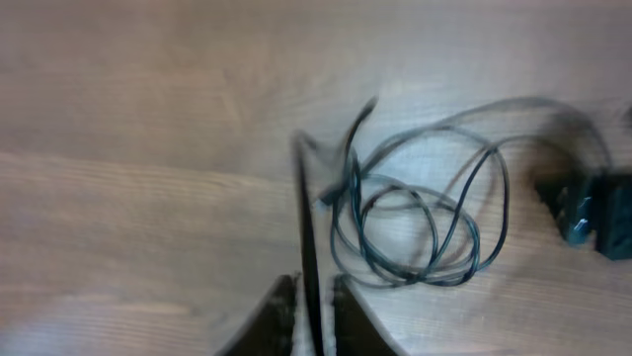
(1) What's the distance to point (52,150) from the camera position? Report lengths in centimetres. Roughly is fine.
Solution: 40 centimetres
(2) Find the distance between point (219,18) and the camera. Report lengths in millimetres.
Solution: 380 millimetres
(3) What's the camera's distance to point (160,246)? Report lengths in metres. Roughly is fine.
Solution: 0.38 metres
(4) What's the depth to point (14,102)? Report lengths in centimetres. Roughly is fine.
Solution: 40 centimetres
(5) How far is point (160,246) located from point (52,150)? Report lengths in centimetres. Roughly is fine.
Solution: 18 centimetres
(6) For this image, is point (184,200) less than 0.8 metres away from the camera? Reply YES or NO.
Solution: YES
